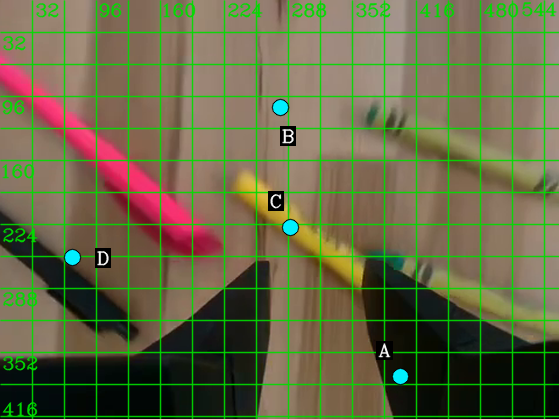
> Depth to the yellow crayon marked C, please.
approximately 145 mm
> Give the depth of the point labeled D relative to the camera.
approximately 155 mm
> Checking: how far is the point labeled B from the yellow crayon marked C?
approximately 48 mm
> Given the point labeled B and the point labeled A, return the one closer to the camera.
the point labeled A
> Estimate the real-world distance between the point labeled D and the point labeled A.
approximately 135 mm
